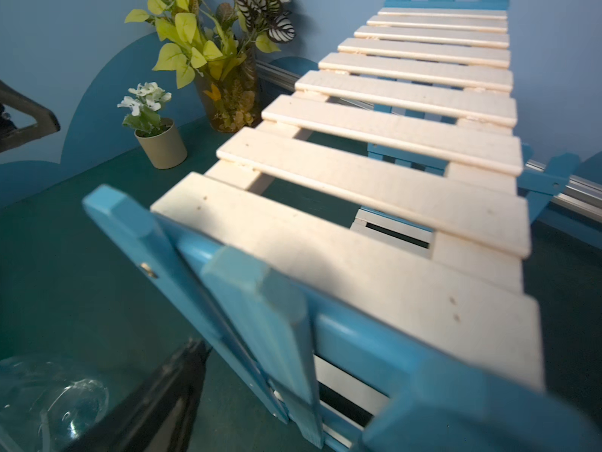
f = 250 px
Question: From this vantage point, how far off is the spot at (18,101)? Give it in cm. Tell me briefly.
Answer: Seen from the camera, the spot at (18,101) lies at a depth of 20.3cm.

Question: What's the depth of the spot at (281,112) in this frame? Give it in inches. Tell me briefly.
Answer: The spot at (281,112) sits 4.7in from the camera.

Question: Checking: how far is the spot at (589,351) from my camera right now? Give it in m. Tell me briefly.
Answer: The spot at (589,351) appears at a camera distance of 0.293m.

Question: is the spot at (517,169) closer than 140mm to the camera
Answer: yes

